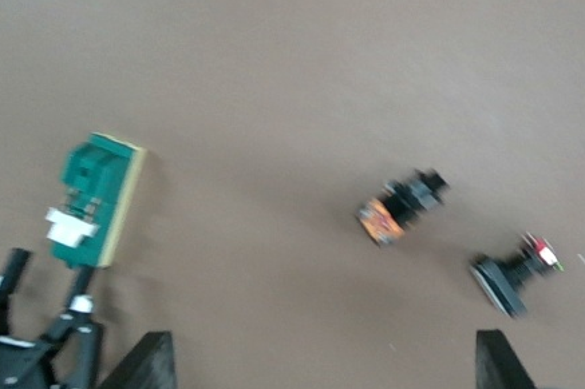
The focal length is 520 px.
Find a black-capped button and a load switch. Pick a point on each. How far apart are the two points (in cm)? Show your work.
Black-capped button: at (510, 273), depth ≈ 42.8 cm
Load switch: at (95, 201), depth ≈ 45.4 cm
Difference across the image ≈ 36.2 cm
Depth difference = 45.4 − 42.8 = 2.6 cm
Straight-line distance = √(difference across the image² + depth difference²) = √(36.2² + 2.6²) = 36.3 cm
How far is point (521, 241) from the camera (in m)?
0.446
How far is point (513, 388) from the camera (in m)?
0.116
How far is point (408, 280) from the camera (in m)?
0.459
